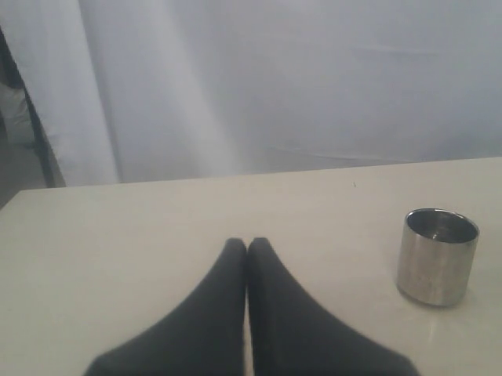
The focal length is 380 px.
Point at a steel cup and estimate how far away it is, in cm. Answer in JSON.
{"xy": [437, 254], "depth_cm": 39.9}
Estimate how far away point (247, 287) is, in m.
0.096
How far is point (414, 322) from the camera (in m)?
0.417
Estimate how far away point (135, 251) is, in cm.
56.3
